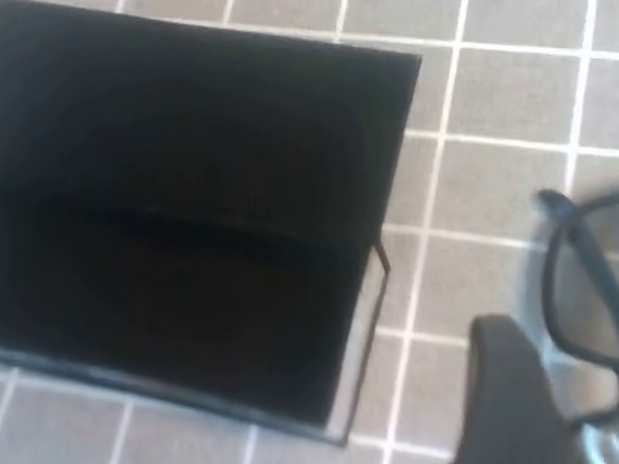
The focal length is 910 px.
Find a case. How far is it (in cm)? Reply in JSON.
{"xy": [160, 199], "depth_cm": 31.6}
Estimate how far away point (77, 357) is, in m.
0.31
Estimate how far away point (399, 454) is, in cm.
31.6
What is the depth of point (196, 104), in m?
0.32
